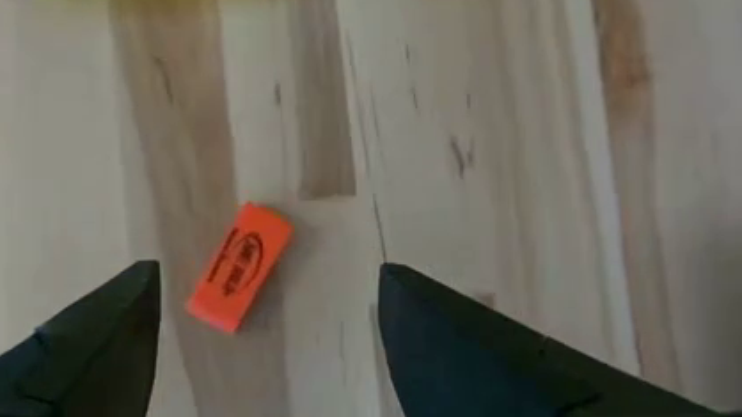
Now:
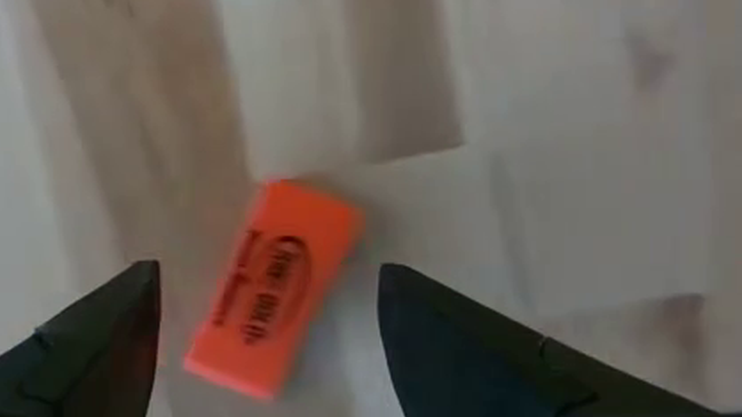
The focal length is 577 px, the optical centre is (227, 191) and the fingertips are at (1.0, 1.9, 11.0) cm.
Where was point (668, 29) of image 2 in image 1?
[469, 141]
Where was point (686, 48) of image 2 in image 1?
[480, 153]
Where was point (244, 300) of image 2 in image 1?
[225, 269]
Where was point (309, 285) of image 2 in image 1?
[261, 264]
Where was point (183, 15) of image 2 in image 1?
[210, 111]
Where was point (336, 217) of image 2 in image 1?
[279, 227]
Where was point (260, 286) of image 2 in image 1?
[235, 261]
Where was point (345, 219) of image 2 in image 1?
[284, 229]
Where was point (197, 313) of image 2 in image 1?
[198, 274]
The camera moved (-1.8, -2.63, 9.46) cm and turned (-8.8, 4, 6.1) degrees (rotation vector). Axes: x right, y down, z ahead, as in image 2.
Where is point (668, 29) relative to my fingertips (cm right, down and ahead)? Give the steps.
In image 1: (469, 141)
Lens distortion: small
Without the rotation = (469, 141) rotated by (8.8, -4, -6.1) degrees = (418, 29)
Parallax in x = 418 - 668 = -250 px
Pixels from centre = 418 - 227 = 191 px
Depth = (focal length * move right - pixels from centre * move ahead) / parallax = (577 * (-1.8) - 191 * 9.46) / (-250) = (-1038.6 - 1806.86) / (-250) = -2845.46 / (-250) = 11.4 cm
Right of the camera = (x - centre x) * depth / focal length = (668 - 227) * 11.4 / 577 = 8.7 cm
Down from the camera = (y - centre y) * depth / focal length = (29 - 191) * 11.4 / 577 = -3.2 cm
From the fingertips = (right, down, depth) - fingertips = (8.7, -3.2, 11.4) - (1.0, 1.9, 11.0) = (7.7, -5.1, 0.4) cm
Between the fingers? no
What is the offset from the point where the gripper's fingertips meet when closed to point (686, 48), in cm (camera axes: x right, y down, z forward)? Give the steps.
In image 1: (480, 153)
Lens distortion: small
Without the rotation = (480, 153) rotated by (8.8, -4, -6.1) degrees = (429, 40)
Parallax in x = 429 - 686 = -257 px
Pixels from centre = 429 - 227 = 202 px
Depth = (focal length * move right - pixels from centre * move ahead) / parallax = (577 * (-1.8) - 202 * 9.46) / (-257) = (-1038.6 - 1910.92) / (-257) = -2949.52 / (-257) = 11.5 cm
Right of the camera ≈ 9.3 cm
Down from the camera ≈ -2.9 cm
From the fingertips = (right, down, depth) - fingertips = (9.3, -2.9, 11.5) - (1.0, 1.9, 11.0) = (8.3, -4.8, 0.5) cm
Between the fingers? no
